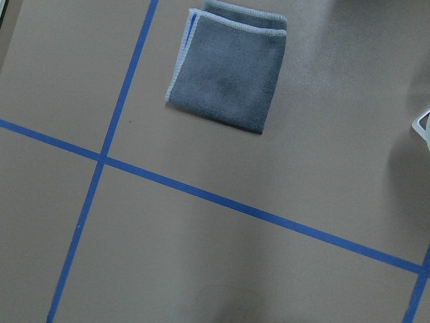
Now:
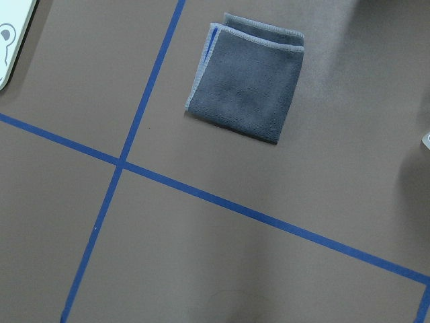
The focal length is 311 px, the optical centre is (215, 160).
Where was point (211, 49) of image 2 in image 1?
[191, 36]
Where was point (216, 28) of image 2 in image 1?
[195, 14]
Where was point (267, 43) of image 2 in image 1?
[249, 28]
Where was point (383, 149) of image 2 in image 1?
[372, 136]
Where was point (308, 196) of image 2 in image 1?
[295, 186]
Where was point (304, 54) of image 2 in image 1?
[287, 38]
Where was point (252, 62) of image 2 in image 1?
[233, 49]
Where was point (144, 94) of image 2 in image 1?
[123, 86]
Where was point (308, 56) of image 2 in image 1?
[292, 41]
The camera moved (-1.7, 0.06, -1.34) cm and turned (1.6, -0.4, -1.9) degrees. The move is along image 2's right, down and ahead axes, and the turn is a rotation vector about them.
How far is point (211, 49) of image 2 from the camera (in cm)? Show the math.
Match in image 1: (191, 36)
Lens distortion: small
Corrected for the turn = (191, 36) rotated by (-1.6, 0.4, 1.9) degrees = (197, 45)
Parallax in x = 197 - 211 = -14 px
Pixels from centre = 197 - 215 = -18 px
Depth = (focal length · move right - pixels from centre · move ahead) / parallax = (311 · (-1.7) - (-18) · (-1.34)) / (-14) = (-528.7 - 24.12) / (-14) = -552.82 / (-14) = 39.5 cm
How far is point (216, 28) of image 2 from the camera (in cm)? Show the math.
Match in image 1: (195, 14)
Lens distortion: small
Corrected for the turn = (195, 14) rotated by (-1.6, 0.4, 1.9) degrees = (202, 24)
Parallax in x = 202 - 216 = -14 px
Pixels from centre = 202 - 215 = -13 px
Depth = (focal length · move right - pixels from centre · move ahead) / parallax = (311 · (-1.7) - (-13) · (-1.34)) / (-14) = (-528.7 - 17.42) / (-14) = -546.12 / (-14) = 39.0 cm
